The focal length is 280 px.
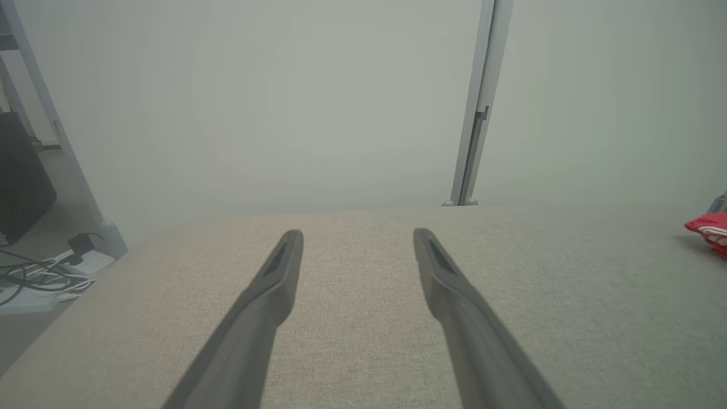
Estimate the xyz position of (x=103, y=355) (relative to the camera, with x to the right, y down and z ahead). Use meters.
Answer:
(-0.247, 0.132, 0.248)

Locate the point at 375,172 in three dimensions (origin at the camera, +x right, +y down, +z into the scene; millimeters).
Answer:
(33, -120, 765)

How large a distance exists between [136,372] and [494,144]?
854mm

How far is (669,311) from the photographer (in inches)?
11.35

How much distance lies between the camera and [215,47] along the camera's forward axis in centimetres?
58.7

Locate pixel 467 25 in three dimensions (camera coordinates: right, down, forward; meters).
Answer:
(0.240, -0.442, 0.626)

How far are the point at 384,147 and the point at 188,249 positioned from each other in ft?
1.683

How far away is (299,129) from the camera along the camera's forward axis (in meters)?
0.690

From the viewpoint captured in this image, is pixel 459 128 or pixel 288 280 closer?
pixel 288 280

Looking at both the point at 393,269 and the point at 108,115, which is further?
the point at 108,115

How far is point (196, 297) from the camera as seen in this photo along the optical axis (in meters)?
0.309

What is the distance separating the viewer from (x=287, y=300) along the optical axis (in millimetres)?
86

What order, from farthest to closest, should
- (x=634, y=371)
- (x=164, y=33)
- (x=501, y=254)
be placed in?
1. (x=164, y=33)
2. (x=501, y=254)
3. (x=634, y=371)

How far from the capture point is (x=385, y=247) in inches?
15.23

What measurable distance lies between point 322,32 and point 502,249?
22.62 inches

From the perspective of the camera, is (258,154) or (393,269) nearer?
(393,269)

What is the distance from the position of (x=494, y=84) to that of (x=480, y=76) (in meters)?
0.044

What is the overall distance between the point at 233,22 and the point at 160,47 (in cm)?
16.8

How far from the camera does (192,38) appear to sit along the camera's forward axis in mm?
574

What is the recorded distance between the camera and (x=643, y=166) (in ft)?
2.729

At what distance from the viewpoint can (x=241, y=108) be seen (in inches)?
25.63

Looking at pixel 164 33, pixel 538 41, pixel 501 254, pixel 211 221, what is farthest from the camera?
pixel 538 41

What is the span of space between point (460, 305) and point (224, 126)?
735 millimetres
